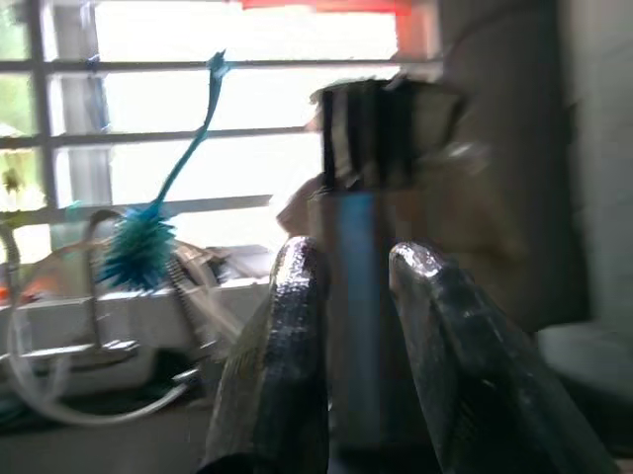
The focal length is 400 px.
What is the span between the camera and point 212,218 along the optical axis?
0.62 meters

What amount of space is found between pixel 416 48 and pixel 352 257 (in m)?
0.53

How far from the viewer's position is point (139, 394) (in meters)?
0.51

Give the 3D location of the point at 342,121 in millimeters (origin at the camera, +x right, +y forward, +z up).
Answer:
(26, 388, 107)

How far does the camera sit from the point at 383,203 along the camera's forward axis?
0.34 m

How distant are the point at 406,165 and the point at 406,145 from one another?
0.064ft

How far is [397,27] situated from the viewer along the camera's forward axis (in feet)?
2.40

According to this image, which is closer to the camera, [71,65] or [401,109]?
[401,109]

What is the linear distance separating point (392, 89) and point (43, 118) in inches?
20.16

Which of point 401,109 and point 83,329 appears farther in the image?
point 83,329

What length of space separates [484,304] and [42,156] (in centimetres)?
66.7

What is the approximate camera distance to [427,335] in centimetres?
7.3

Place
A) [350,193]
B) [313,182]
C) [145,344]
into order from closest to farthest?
[350,193] < [313,182] < [145,344]

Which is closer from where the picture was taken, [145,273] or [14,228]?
[145,273]

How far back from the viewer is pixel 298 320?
0.07 m

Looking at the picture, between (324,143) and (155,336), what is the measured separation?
360mm

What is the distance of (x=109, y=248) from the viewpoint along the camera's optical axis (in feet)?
1.23

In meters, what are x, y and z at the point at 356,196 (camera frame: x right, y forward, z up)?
(0.035, 0.345, 0.030)

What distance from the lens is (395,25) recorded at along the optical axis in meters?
0.73

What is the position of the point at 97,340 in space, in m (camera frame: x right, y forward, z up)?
(-0.276, 0.494, -0.138)

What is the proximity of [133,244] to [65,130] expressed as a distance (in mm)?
336

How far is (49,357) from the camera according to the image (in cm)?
47.9

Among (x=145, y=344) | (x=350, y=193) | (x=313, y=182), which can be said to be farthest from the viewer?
(x=145, y=344)
